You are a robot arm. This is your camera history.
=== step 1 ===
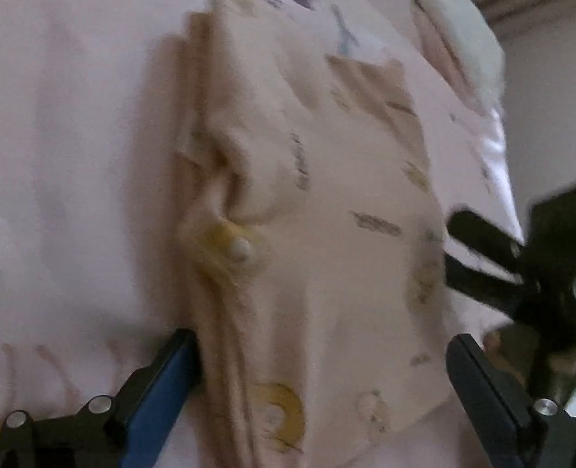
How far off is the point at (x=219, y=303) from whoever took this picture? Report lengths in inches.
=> About 3.6 in
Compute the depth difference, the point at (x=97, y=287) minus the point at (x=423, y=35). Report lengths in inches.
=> About -16.5 in
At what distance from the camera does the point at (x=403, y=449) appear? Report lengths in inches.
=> About 5.6 in
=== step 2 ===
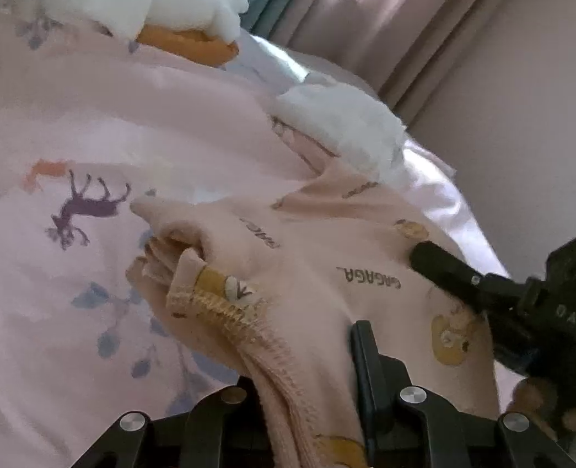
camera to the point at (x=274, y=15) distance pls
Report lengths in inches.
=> About 42.4 in
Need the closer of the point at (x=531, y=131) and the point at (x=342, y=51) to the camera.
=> The point at (x=531, y=131)
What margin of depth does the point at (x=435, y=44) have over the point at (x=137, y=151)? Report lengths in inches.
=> About 33.4 in
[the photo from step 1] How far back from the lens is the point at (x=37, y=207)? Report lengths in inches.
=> About 2.9 in
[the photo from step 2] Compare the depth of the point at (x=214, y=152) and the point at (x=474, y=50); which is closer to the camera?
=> The point at (x=214, y=152)
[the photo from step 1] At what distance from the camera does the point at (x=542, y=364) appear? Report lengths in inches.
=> About 6.4 in
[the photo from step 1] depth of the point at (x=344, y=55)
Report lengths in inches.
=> About 10.0 in
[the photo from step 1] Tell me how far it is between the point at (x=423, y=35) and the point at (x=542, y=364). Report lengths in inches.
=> About 22.2 in
